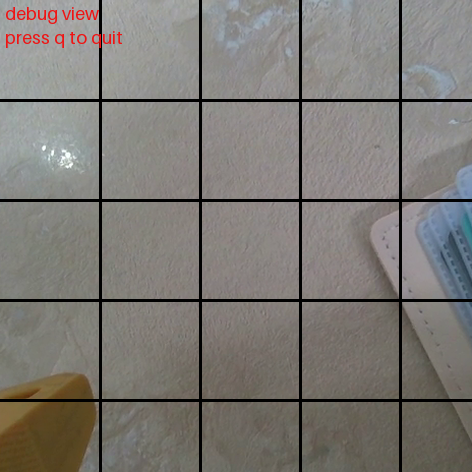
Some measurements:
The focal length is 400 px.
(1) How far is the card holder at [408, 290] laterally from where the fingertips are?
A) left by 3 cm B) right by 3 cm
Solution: B
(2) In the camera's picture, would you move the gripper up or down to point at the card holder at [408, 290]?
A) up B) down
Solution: A
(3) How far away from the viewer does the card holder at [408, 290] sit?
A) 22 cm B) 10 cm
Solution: B
